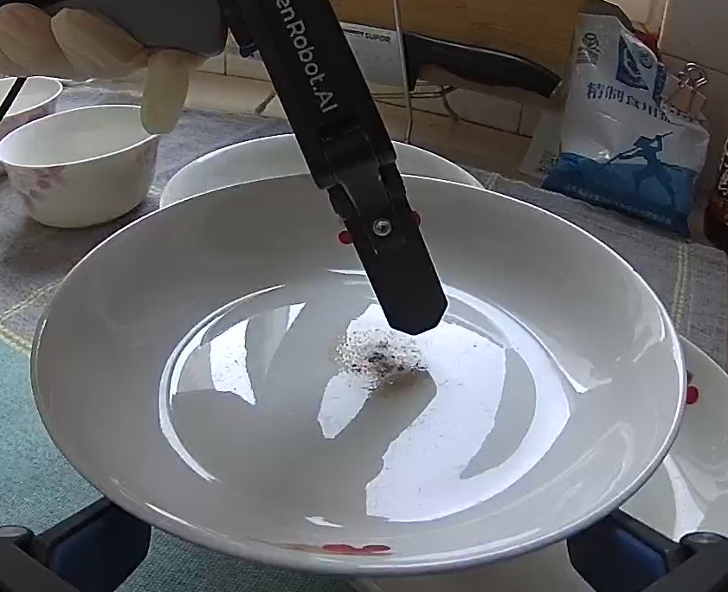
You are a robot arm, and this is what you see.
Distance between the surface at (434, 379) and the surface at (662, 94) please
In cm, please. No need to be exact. 37
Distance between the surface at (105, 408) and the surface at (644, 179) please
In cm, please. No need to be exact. 38
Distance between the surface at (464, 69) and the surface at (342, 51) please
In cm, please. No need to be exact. 36
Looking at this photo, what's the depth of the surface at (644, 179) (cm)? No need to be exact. 41
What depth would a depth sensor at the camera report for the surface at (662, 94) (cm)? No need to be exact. 43
